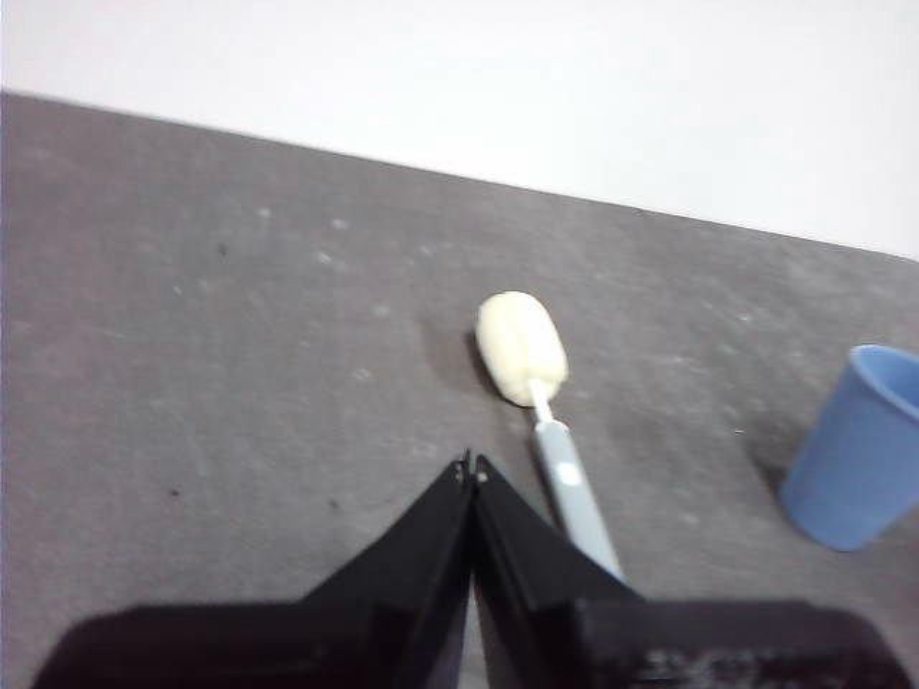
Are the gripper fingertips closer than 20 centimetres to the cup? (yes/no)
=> no
